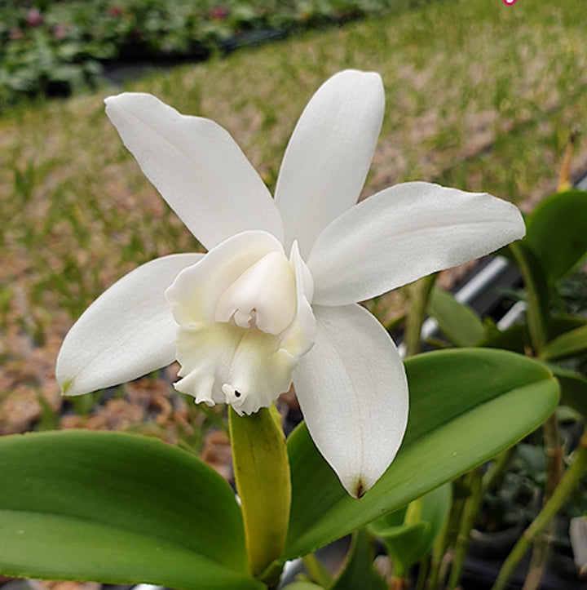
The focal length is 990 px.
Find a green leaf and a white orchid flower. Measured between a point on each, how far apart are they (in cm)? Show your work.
Green leaf: pixel (433, 439), depth ≈ 24.6 cm
White orchid flower: pixel (281, 272), depth ≈ 21.5 cm
Offset in the image plane ≈ 5.5 cm
Depth offset = 24.6 - 21.5 = 3.1 cm
Straight-line distance = √(offset in the image plane² + depth offset²) = √(5.5² + 3.1²) = 6.3 cm
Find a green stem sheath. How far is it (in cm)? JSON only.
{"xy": [262, 486], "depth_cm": 24.2}
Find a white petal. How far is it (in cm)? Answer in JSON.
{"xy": [407, 239], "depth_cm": 22.1}
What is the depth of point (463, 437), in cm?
24.0
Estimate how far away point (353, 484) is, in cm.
21.5
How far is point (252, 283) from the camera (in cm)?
21.0
